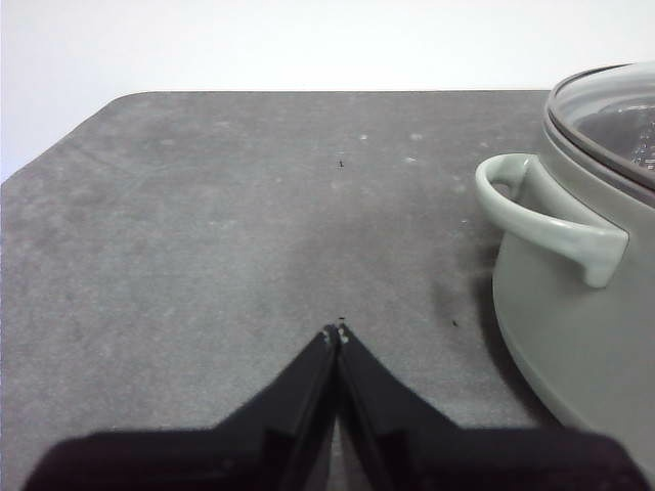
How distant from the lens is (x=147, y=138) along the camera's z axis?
1.872 ft

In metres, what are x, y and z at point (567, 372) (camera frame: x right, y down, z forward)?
(0.100, 0.055, 0.202)

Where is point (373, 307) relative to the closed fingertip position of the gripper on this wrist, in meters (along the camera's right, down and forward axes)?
(0.025, 0.014, 0.178)

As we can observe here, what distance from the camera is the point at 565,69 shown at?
720 mm

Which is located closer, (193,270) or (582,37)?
(193,270)

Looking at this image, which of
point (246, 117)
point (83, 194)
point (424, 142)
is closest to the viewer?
point (83, 194)

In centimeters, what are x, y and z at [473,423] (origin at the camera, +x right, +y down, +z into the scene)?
(7.0, 9.1, 23.8)

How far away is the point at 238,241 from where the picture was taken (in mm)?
376

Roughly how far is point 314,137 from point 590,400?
44.4cm

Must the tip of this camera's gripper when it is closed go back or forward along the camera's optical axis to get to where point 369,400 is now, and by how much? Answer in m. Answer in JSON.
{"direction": "back", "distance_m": 0.045}

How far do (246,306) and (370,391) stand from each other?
23.0 centimetres

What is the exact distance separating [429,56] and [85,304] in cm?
60.0

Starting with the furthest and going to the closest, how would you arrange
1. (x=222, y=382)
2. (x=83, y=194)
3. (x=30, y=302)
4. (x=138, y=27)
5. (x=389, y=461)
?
(x=138, y=27)
(x=83, y=194)
(x=30, y=302)
(x=222, y=382)
(x=389, y=461)

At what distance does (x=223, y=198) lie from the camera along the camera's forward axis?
1.435 ft

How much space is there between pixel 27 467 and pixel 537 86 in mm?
781

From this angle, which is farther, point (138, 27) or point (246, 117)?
point (138, 27)

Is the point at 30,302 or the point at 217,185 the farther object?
the point at 217,185

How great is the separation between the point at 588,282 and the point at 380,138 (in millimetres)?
416

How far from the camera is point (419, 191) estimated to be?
448 mm

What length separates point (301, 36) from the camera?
69.4 centimetres

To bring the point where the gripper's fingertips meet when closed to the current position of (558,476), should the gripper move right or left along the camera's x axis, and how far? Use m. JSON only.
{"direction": "right", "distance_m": 0.025}

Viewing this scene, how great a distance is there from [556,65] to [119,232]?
67.0cm

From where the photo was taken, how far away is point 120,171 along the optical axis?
490 mm

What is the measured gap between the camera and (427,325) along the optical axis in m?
0.297

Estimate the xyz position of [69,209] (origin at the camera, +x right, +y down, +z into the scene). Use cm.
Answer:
(-24.1, -3.4, 42.3)

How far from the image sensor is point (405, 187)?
1.499 ft

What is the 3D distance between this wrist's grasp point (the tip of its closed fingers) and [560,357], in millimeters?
125
